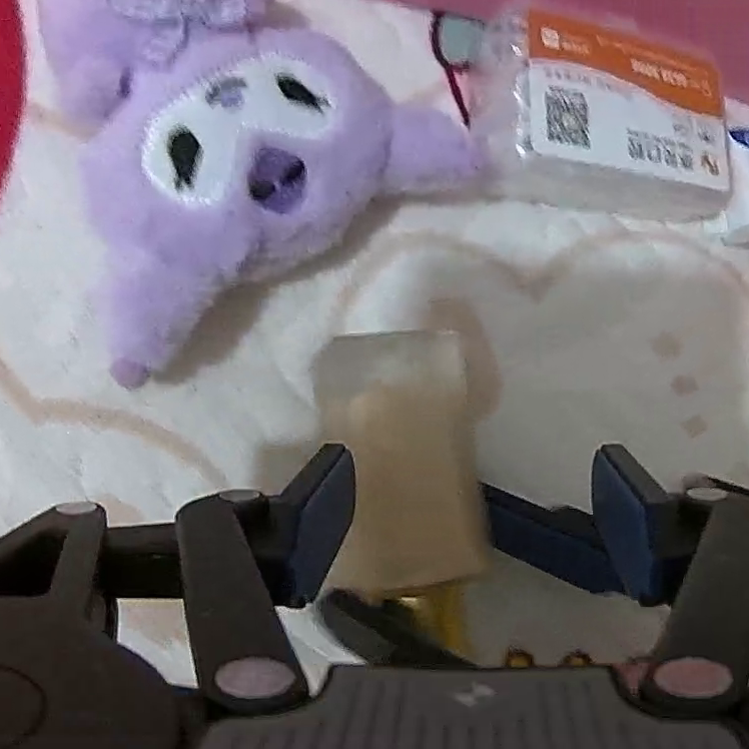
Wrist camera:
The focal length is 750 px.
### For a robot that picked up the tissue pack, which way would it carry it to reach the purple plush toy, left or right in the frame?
left

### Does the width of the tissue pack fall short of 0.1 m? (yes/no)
yes

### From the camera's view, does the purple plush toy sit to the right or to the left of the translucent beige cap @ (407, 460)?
left

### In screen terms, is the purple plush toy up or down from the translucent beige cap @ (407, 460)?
up

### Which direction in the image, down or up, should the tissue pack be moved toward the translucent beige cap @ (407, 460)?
down

